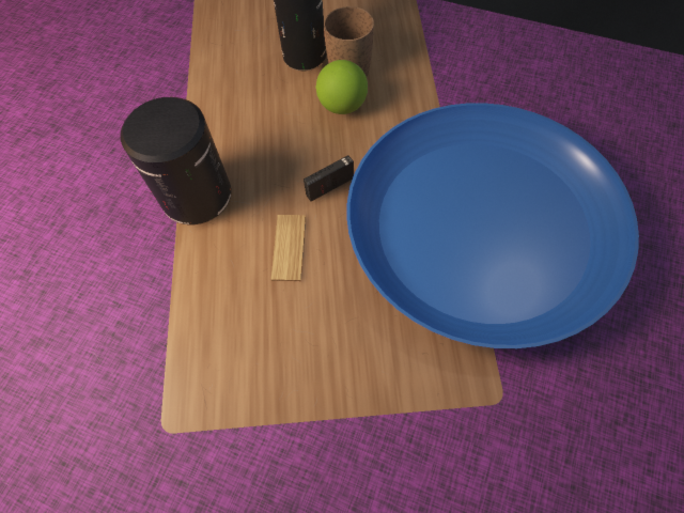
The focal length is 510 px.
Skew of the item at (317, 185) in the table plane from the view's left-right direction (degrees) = 33
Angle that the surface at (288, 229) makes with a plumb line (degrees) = 90
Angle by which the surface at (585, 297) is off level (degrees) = 38
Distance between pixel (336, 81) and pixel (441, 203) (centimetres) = 17.0
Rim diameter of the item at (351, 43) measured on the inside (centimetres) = 5.2
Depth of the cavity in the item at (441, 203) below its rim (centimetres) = 2.8
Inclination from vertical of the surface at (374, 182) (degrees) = 51
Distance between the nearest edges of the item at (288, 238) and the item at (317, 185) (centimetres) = 1.8
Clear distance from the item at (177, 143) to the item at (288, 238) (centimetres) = 5.4
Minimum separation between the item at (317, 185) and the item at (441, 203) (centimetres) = 0.8
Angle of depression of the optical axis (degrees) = 63
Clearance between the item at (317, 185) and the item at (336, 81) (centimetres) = 6.6
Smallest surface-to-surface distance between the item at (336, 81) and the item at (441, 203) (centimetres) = 5.3
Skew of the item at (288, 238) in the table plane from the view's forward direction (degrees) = 6
